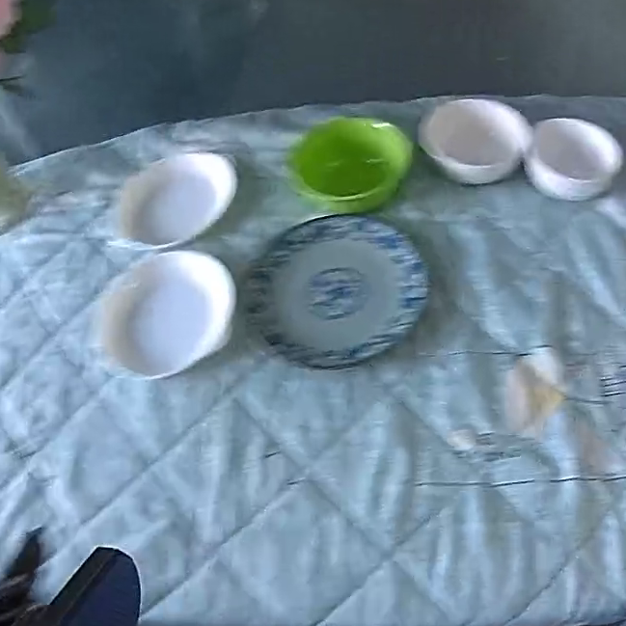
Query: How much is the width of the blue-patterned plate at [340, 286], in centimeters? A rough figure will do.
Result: 17cm
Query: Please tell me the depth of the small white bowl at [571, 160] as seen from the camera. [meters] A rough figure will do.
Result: 0.59m
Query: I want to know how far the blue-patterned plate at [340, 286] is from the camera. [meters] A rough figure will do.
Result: 0.56m
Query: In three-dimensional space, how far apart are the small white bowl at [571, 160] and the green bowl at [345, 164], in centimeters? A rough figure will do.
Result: 25cm
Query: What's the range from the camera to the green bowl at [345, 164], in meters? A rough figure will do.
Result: 0.62m
